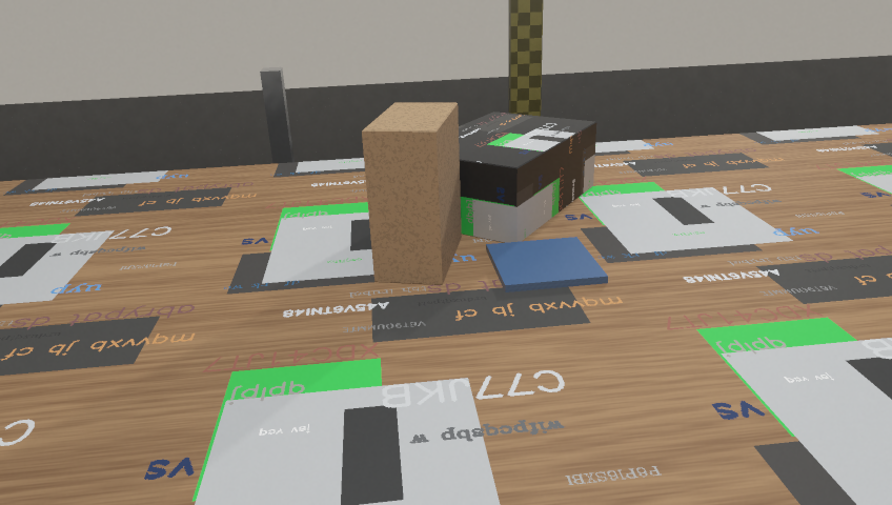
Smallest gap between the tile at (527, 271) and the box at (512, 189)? 0.5 centimeters
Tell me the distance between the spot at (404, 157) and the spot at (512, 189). 11.3 centimeters
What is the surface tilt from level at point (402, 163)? 90°
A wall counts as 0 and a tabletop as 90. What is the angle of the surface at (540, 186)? 0°
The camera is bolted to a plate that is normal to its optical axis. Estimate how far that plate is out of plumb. 24°
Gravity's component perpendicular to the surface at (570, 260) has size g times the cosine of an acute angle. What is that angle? 0°
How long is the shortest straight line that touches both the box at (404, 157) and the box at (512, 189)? 0.7 centimeters
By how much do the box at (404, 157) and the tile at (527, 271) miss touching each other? 2.4 centimeters
